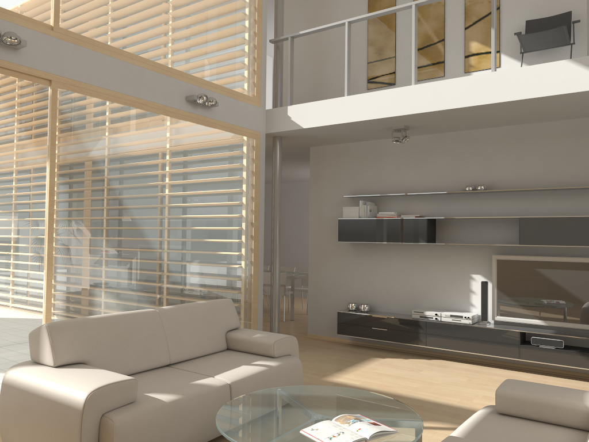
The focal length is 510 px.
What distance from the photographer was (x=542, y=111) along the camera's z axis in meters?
5.12

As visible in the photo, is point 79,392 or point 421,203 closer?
point 79,392

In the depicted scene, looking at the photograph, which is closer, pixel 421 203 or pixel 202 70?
pixel 202 70

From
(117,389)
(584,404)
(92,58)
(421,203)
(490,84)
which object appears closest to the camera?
(584,404)

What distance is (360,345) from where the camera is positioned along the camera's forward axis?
22.0 feet

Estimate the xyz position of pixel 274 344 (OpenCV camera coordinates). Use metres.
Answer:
(-0.17, 1.00, 4.15)

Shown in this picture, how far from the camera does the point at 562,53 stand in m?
5.49

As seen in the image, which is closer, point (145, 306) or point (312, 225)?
point (145, 306)

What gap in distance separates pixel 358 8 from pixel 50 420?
6128mm

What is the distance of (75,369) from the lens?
10.4 feet

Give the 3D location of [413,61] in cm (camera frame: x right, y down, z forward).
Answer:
(124, -167, 534)

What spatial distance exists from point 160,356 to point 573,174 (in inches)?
178

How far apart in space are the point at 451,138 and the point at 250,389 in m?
3.99

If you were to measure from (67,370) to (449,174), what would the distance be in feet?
15.3

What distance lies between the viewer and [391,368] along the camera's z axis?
556 centimetres

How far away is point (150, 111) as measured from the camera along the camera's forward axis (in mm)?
4912

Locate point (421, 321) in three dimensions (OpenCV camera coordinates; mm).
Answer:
(1486, 1176, 5977)

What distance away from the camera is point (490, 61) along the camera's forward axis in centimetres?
591

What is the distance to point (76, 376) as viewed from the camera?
3.02 meters

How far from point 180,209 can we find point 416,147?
10.0ft

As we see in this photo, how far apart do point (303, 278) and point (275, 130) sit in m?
4.23

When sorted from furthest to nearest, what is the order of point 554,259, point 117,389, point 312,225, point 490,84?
point 312,225, point 554,259, point 490,84, point 117,389

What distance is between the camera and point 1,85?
381cm
